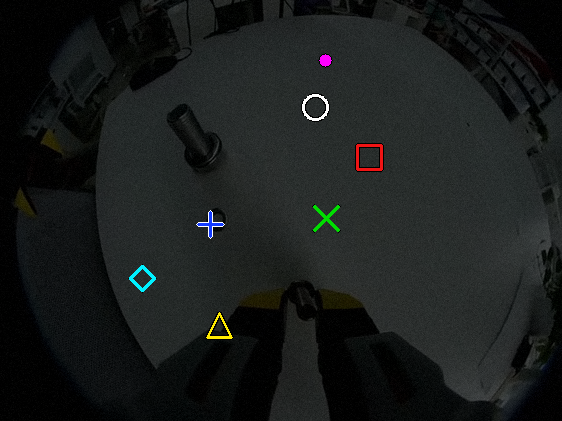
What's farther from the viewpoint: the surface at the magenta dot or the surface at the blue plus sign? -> the surface at the magenta dot
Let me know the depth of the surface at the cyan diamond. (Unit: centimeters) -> 12.6 cm
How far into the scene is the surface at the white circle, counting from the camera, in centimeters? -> 17.9 cm
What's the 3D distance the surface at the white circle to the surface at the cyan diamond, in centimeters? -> 25.4 cm
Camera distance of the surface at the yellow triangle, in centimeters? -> 12.1 cm
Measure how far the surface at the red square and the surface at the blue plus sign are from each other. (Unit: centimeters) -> 15.7 cm
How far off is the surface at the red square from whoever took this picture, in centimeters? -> 16.4 cm
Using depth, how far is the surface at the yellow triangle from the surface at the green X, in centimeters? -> 12.5 cm
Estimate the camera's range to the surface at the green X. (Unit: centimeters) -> 14.8 cm
